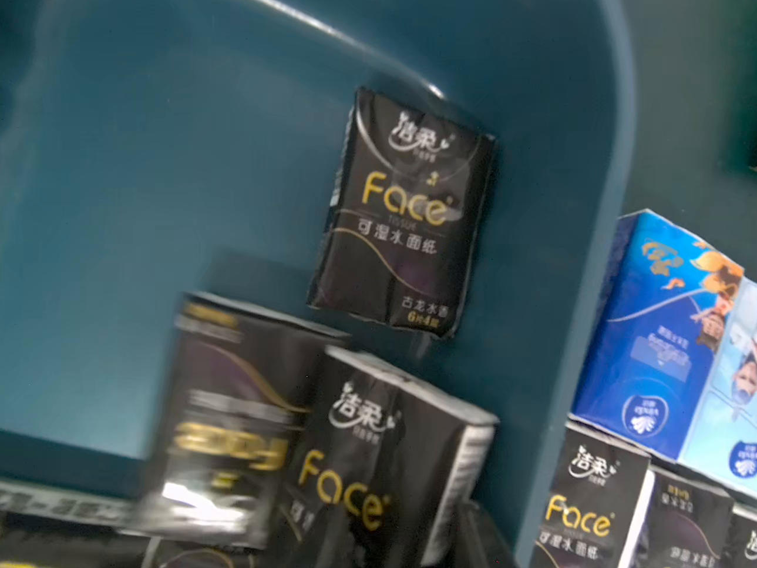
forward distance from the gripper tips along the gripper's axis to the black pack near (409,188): 0.066 m
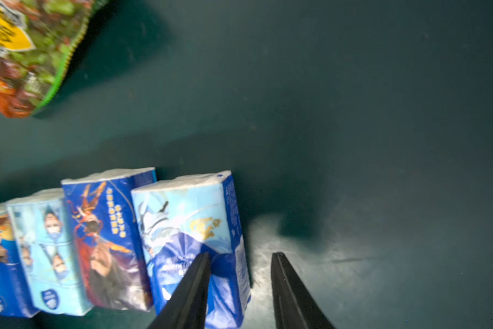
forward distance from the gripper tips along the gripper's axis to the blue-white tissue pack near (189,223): 0.006 m
